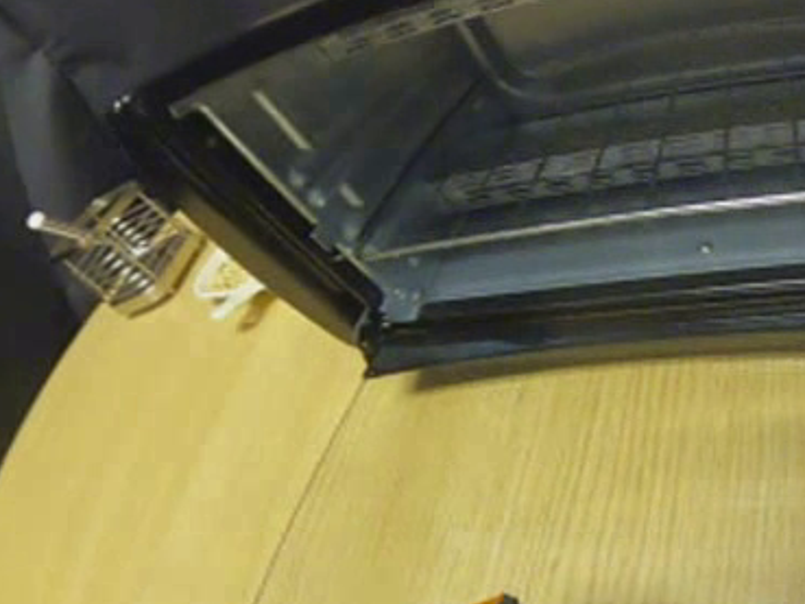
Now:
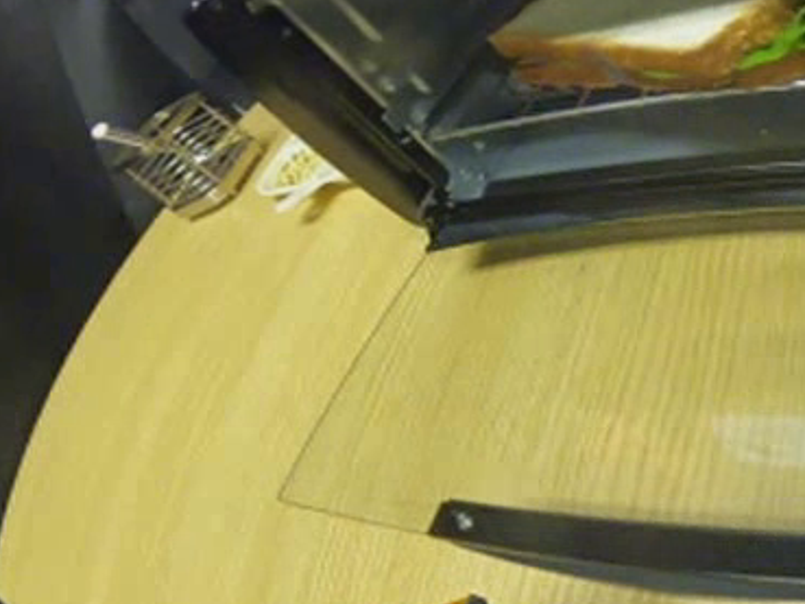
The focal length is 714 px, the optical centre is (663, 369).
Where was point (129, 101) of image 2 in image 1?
[70, 182]
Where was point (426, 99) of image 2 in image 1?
[357, 213]
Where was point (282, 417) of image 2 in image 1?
[223, 533]
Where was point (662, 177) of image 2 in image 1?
[599, 300]
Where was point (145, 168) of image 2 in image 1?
[82, 261]
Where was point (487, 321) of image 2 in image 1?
[427, 448]
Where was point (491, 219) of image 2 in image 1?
[427, 344]
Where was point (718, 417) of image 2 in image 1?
[664, 547]
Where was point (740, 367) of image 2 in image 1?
[684, 495]
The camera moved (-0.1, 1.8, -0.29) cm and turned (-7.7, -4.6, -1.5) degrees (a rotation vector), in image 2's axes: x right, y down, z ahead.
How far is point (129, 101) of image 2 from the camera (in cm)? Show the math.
In image 1: (70, 182)
Lens distortion: too large to triangulate
Depth: about 75.8 cm
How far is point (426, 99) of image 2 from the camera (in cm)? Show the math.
In image 1: (357, 213)
Lens distortion: too large to triangulate
Depth: about 27.0 cm
